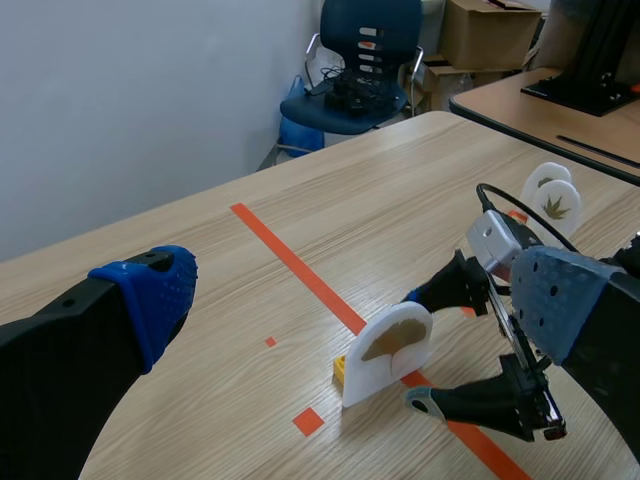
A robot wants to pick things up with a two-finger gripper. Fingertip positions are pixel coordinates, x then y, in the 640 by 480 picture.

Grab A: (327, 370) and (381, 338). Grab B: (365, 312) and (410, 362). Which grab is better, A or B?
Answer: B

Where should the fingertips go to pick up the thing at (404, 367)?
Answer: [[341, 332], [439, 335]]

